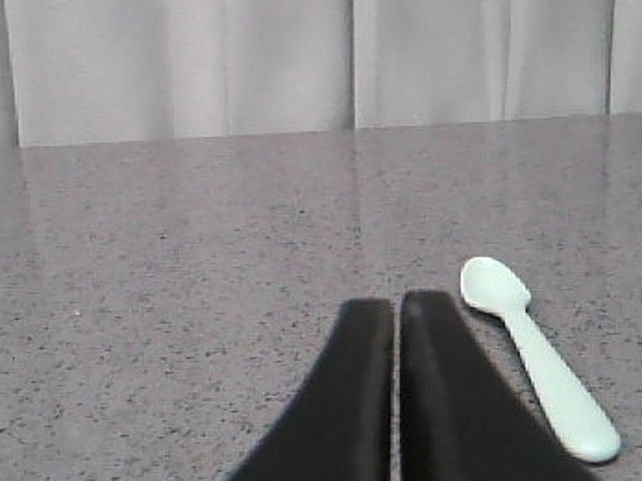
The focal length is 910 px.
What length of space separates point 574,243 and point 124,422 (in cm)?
27.3

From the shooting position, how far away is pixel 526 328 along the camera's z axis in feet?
1.352

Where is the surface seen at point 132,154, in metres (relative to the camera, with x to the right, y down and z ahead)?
(-0.149, -0.069, 0.735)

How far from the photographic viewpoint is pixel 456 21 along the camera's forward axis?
765 mm

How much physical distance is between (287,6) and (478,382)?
0.684 m

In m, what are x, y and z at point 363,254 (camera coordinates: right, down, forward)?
(0.025, 0.008, 0.526)

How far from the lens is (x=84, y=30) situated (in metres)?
0.739

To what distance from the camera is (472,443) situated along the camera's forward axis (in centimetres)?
8.4

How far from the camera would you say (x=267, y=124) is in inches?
30.71

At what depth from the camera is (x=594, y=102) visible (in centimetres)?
79.5

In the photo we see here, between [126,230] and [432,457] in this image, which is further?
[126,230]

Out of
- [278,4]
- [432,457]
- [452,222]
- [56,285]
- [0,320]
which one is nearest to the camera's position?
[432,457]

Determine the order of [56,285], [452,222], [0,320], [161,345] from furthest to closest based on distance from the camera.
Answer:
[452,222] → [56,285] → [0,320] → [161,345]

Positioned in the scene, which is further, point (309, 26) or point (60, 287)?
point (309, 26)

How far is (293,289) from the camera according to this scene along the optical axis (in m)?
0.488

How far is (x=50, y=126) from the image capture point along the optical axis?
30.15 inches

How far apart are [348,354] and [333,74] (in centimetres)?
68.6

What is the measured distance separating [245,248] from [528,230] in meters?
0.169

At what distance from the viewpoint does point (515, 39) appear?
0.763 metres

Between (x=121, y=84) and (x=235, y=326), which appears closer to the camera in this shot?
(x=235, y=326)

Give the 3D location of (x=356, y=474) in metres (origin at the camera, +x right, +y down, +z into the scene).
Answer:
(0.003, 0.019, 0.079)

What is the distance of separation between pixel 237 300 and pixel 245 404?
97mm

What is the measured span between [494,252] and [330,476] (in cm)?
45.1
